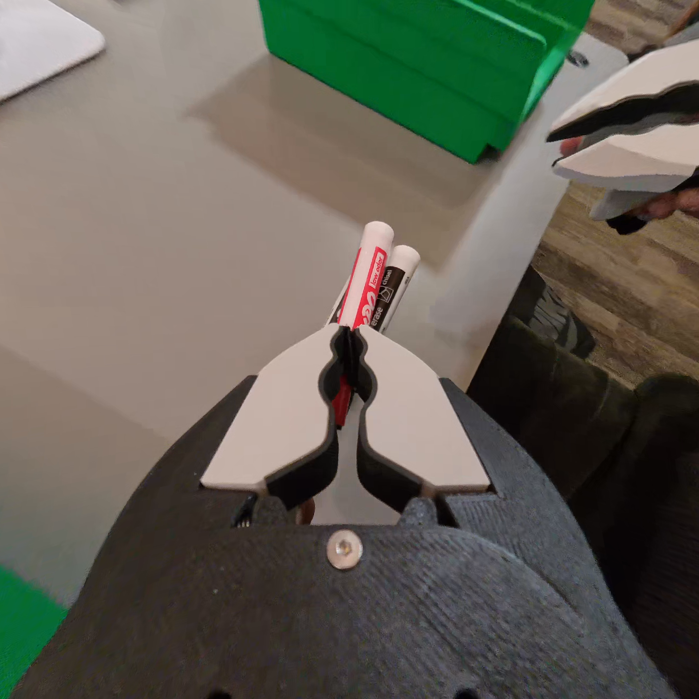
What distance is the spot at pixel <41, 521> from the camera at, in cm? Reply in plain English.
The camera sees the spot at pixel <41, 521> at a depth of 16.2 centimetres.

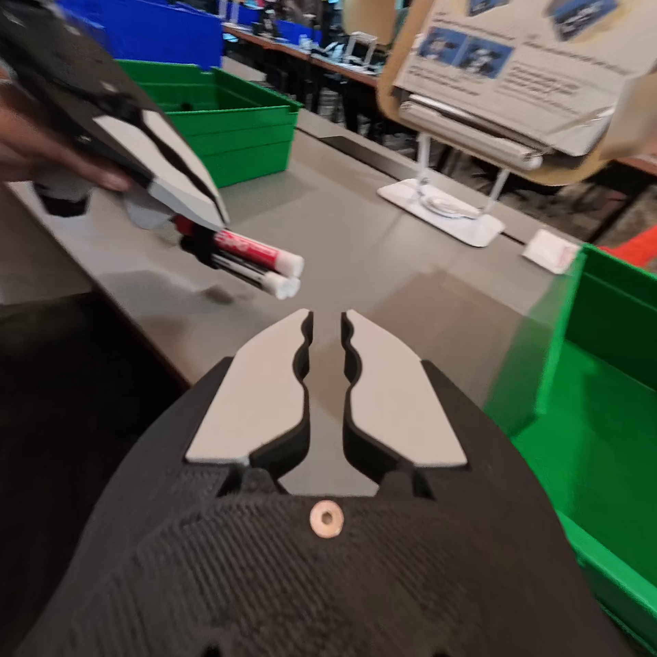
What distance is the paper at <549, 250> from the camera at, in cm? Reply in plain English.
The camera sees the paper at <549, 250> at a depth of 52.4 centimetres.

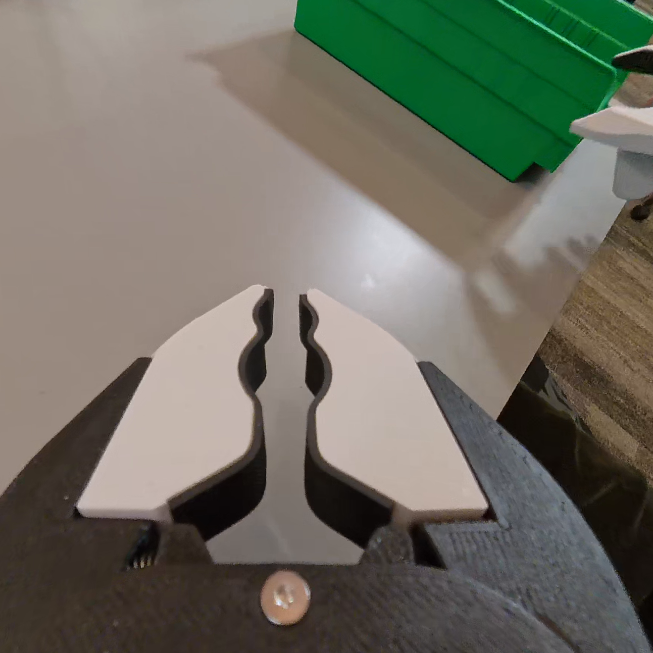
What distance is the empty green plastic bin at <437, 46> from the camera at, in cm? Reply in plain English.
The camera sees the empty green plastic bin at <437, 46> at a depth of 33.2 centimetres.

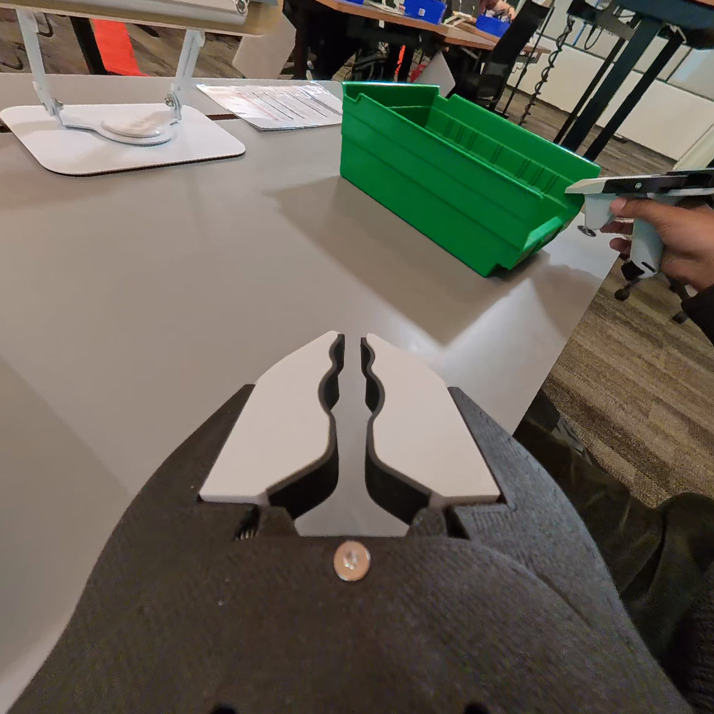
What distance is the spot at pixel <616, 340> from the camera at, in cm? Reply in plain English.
The camera sees the spot at pixel <616, 340> at a depth of 159.8 centimetres.

